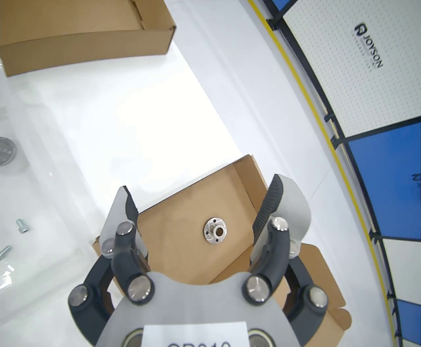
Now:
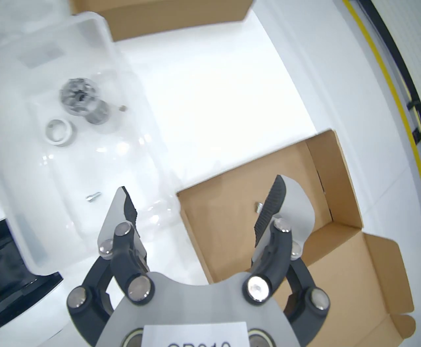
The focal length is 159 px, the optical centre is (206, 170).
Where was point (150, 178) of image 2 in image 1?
[66, 224]
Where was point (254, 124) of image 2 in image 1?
[183, 152]
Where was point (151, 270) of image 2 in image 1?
hidden
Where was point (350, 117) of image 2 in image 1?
[279, 132]
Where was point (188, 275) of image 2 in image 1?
hidden
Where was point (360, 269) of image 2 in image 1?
hidden
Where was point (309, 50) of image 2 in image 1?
[242, 76]
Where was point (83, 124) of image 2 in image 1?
out of view
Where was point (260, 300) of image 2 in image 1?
on the gripper
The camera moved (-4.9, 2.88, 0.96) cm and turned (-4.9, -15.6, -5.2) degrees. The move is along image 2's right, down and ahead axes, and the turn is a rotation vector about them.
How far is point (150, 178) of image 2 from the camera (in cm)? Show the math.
In image 1: (66, 224)
Lens distortion: too large to triangulate
Estimated depth ≈ 28.1 cm
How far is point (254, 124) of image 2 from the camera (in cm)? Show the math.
In image 1: (183, 152)
Lens distortion: small
Corrected for the turn = (183, 152) rotated by (4.9, 15.6, 5.2) degrees = (229, 138)
Disparity in x = 229 − 254 = -25 px
Pixels from centre = 229 − 206 = 23 px
Depth = (focal length × move right − pixels from centre × move ahead) ÷ disparity = (159 × (-4.9) − 23 × 0.96) ÷ (-25) = (-779.1 − 22.08) ÷ (-25) = -801.18 ÷ (-25) = 32.0 cm
